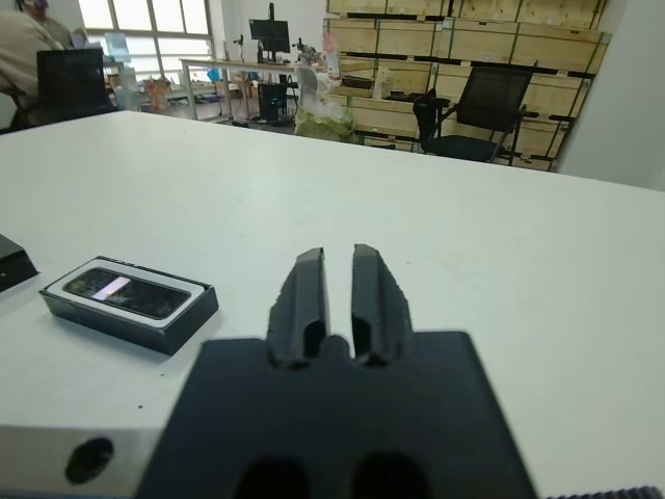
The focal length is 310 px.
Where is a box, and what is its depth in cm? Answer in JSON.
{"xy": [177, 319], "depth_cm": 19.1}
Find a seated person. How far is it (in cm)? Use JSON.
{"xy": [24, 47], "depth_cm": 156.1}
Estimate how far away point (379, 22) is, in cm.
230.1
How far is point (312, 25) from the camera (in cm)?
344.2
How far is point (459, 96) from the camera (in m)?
2.214
